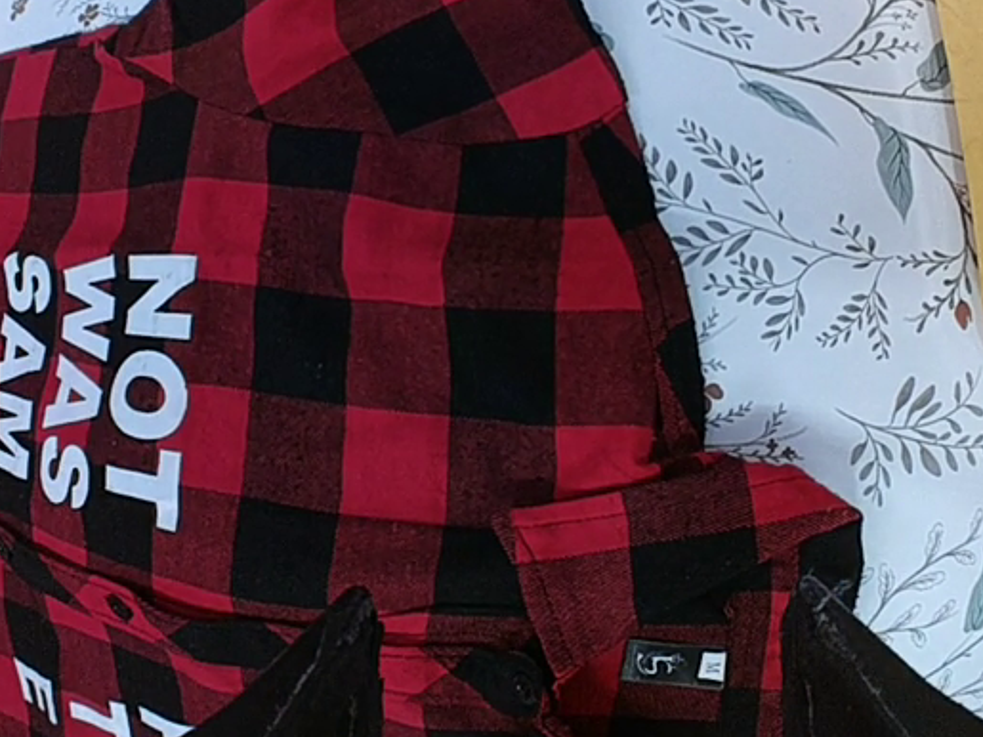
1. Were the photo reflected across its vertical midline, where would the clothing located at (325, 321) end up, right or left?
right
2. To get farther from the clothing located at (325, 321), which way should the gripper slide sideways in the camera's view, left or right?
right
